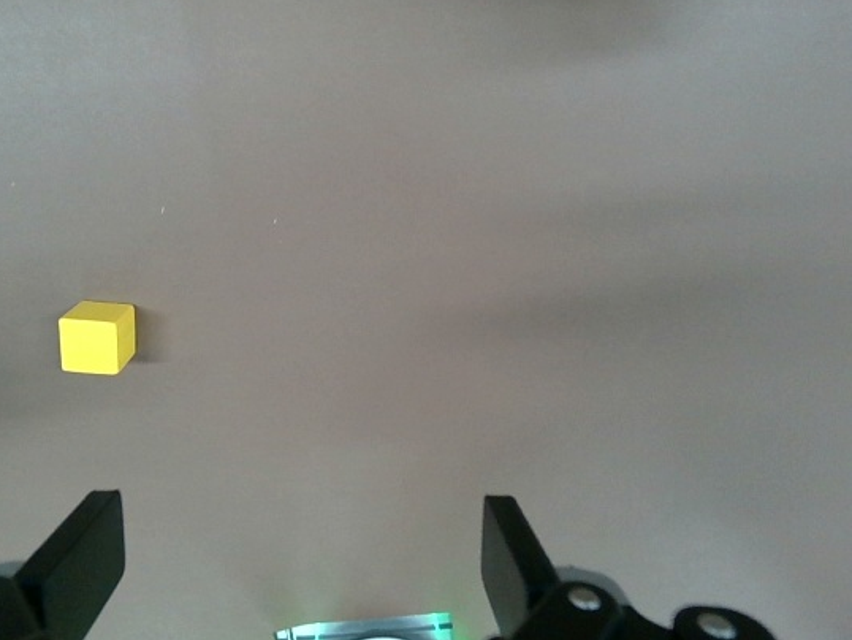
[request] What's the approach-axis offset to the yellow block near column 95, row 336 from the fingertips? Measure in millimetres.
[reply] About 355 mm
[request] How far must the arm move sideways so the gripper is aligned with the yellow block near column 95, row 336? Measure in millimetres.
[reply] Left by 200 mm
